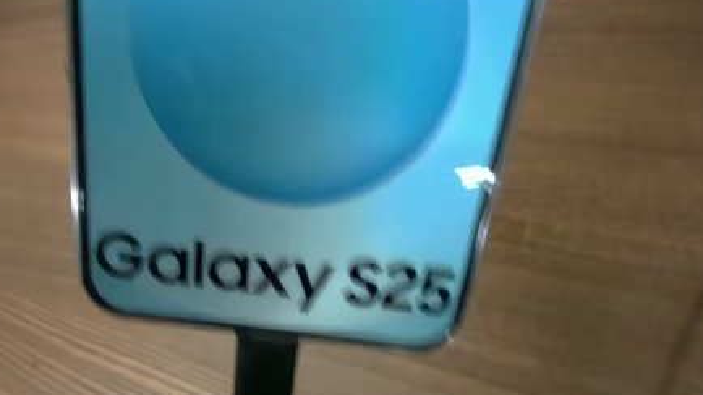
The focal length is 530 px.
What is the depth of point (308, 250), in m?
0.091
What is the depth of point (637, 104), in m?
0.265
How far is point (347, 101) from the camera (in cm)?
8.4
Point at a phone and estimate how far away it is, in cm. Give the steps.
Pixel: (298, 76)
Edges: (76, 150), (501, 150)
Size in pixels = 501 − 76 = 425 px
Real size ≈ 6.9 cm
Depth = focal length × real size / size in pixels = 530 × 6.9 / 425 = 8.6 cm
